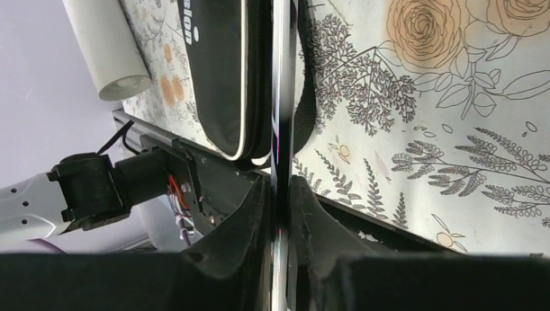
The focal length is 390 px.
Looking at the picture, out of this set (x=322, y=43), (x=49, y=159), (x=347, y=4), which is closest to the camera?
(x=347, y=4)

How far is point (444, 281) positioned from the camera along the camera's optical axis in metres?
0.03

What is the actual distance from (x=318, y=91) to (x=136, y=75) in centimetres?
31.4

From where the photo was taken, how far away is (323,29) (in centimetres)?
21.2

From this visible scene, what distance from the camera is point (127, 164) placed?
1.636 feet

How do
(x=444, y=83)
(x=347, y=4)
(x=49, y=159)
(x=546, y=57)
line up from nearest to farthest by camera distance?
(x=546, y=57)
(x=444, y=83)
(x=347, y=4)
(x=49, y=159)

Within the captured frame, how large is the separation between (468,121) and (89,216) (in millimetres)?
419

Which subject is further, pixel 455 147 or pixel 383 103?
pixel 383 103

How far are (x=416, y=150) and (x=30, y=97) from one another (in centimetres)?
72.3

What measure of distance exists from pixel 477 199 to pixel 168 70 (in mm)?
356

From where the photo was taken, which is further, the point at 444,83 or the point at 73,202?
the point at 73,202

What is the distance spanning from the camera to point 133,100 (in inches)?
24.06

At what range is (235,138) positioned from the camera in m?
0.28

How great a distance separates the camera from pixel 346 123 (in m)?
0.22

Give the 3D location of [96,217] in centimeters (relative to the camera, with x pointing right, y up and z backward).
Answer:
(-20.7, -7.2, -45.9)

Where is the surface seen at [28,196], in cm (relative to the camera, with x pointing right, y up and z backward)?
(-25.9, -4.3, -41.4)

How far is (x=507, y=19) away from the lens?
134 millimetres

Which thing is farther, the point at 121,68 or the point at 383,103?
the point at 121,68

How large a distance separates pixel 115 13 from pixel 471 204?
475 millimetres

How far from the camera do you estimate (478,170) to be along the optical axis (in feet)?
0.54

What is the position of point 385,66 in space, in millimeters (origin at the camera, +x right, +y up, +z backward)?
(54, 43, -185)

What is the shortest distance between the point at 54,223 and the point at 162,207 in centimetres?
24.2

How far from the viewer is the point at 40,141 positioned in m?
0.72
